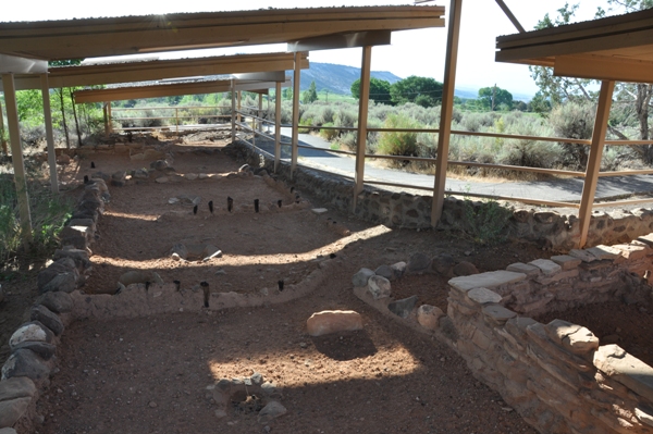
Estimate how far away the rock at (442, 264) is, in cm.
549.6
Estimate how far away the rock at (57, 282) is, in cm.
477.0
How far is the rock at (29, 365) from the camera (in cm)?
350.6
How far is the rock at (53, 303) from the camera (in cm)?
450.4
